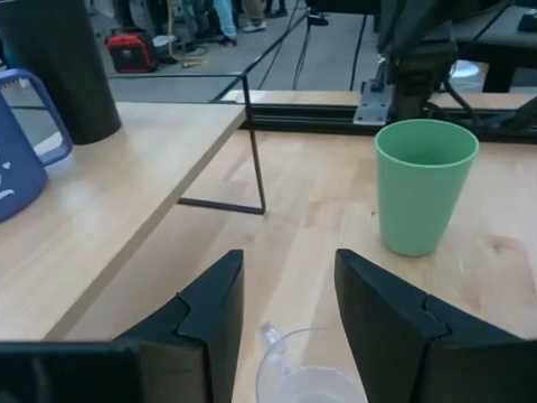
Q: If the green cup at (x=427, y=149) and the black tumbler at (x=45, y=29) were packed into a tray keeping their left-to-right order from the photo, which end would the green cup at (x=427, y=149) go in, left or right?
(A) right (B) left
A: (A) right
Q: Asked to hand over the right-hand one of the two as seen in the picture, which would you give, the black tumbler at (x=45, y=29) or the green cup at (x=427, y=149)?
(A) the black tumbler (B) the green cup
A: (B) the green cup
